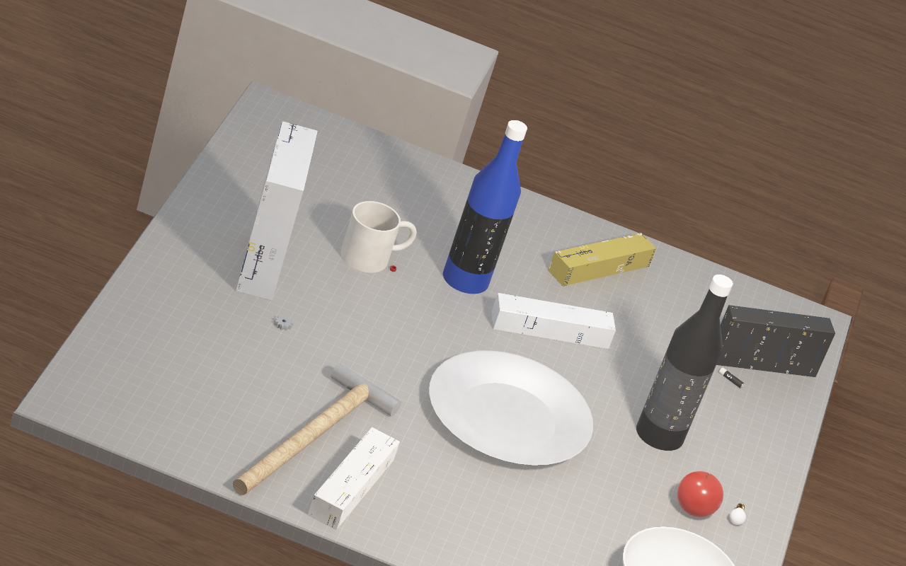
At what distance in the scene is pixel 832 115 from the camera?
21.855 feet

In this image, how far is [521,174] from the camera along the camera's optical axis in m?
6.092

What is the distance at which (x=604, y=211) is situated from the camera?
6064 mm

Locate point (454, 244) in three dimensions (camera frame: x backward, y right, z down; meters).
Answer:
(-4.185, 0.002, -0.060)

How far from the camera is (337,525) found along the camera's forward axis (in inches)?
145.37

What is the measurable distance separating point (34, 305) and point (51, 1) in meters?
1.112

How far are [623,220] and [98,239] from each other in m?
1.250

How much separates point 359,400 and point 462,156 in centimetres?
166.7

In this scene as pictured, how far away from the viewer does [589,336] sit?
164.14 inches

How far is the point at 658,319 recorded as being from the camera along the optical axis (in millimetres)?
4285

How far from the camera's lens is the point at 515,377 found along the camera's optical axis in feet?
13.306

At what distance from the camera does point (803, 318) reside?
4227mm

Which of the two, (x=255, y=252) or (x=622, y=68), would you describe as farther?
(x=622, y=68)

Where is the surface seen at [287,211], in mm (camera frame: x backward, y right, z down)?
(-3960, -245, -106)

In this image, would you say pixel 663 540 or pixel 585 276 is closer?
pixel 663 540

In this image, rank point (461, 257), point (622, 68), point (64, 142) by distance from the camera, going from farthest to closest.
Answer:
point (622, 68) → point (64, 142) → point (461, 257)

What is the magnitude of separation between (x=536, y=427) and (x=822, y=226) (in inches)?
94.89
